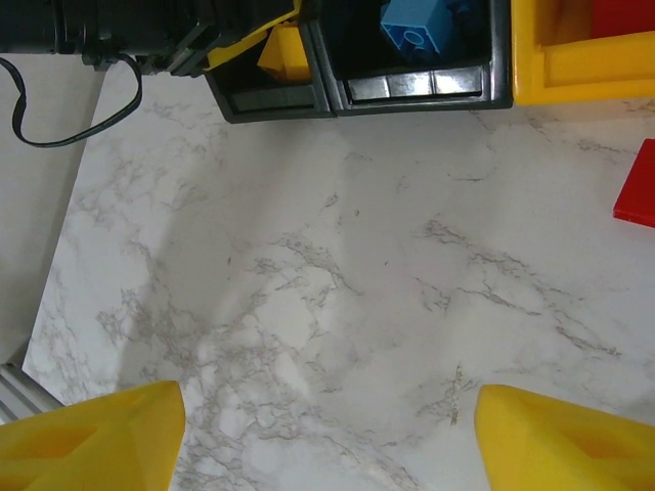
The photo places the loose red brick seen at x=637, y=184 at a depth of 19.3 centimeters.
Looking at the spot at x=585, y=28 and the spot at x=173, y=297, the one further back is the spot at x=173, y=297.
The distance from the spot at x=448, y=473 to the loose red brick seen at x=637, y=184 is 18.3 centimeters.
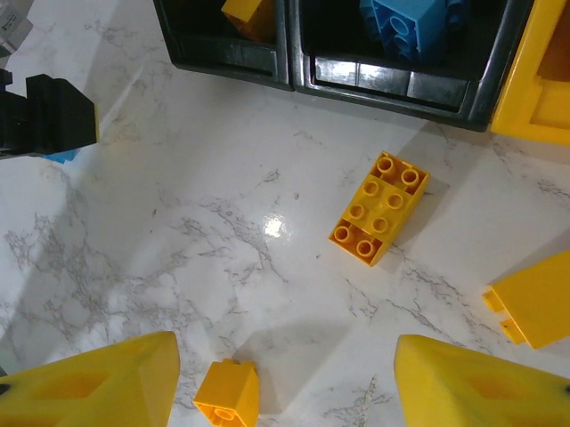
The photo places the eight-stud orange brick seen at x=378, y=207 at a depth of 20.6 centimeters.
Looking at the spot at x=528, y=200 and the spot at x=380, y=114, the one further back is the spot at x=380, y=114.
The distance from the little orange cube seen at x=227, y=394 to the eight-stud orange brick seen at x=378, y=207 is 14.7 centimeters.
